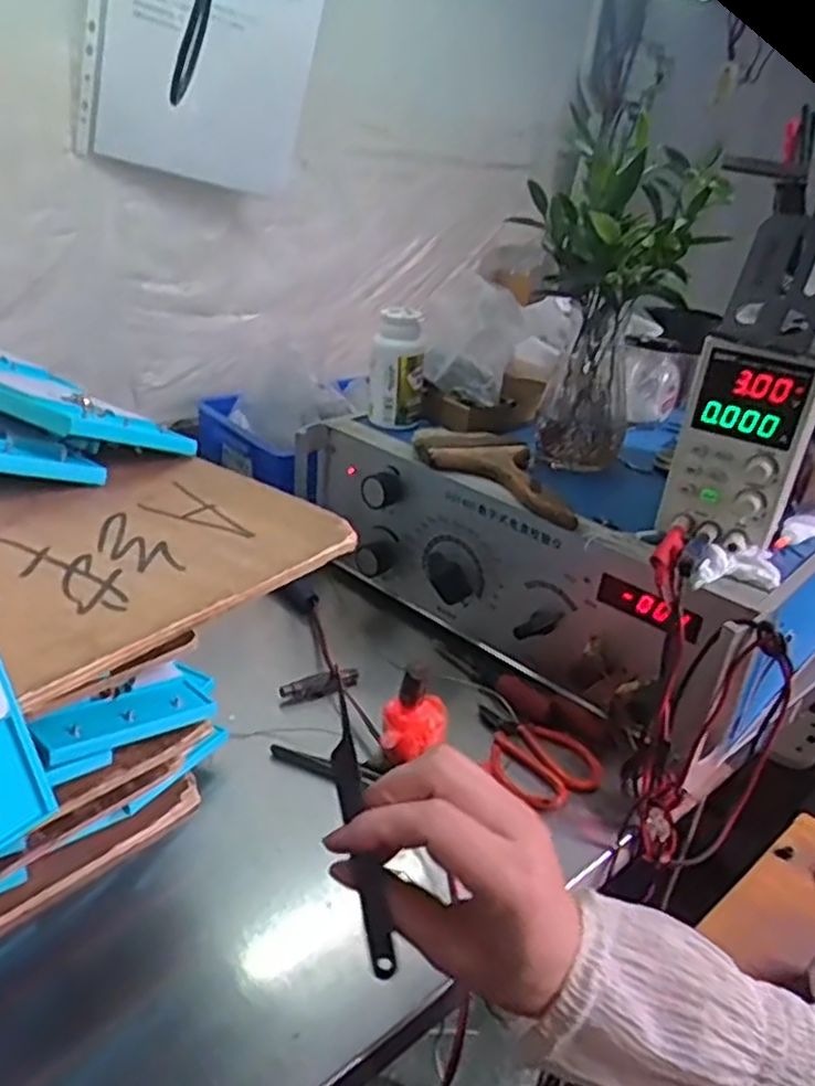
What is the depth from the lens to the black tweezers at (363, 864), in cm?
33.5
